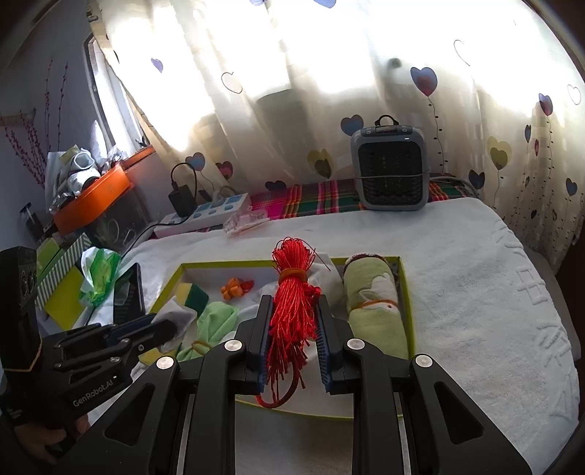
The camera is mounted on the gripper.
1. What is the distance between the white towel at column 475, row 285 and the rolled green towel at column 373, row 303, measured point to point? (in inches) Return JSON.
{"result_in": 5.4}
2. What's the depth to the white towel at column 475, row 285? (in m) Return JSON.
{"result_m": 0.178}
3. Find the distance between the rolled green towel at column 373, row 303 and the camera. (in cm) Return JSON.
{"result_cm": 16.0}
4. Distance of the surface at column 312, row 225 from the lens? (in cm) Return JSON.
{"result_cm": 35.2}
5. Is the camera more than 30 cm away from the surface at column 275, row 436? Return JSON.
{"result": false}
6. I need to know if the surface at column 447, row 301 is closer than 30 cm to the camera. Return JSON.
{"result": true}
